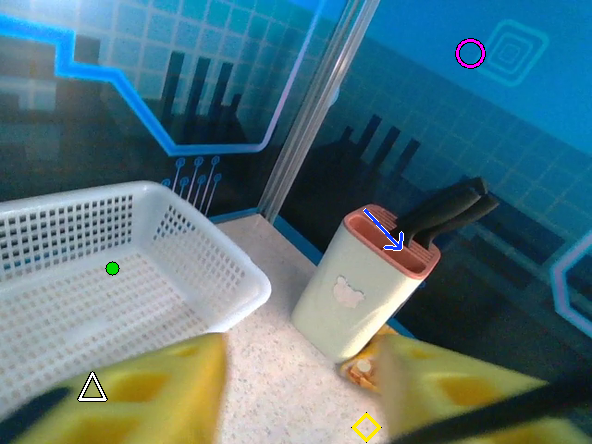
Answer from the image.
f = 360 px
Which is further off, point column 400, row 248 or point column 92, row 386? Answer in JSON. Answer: {"answer": "point column 400, row 248"}
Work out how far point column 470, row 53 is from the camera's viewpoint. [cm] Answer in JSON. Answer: {"answer_cm": 54.8}
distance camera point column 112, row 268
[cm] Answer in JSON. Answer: {"answer_cm": 50.8}
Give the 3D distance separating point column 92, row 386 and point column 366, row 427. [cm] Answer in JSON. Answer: {"answer_cm": 50.2}
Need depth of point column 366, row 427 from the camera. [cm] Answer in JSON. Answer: {"answer_cm": 48.1}
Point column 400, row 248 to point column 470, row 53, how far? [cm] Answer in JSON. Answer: {"answer_cm": 32.6}
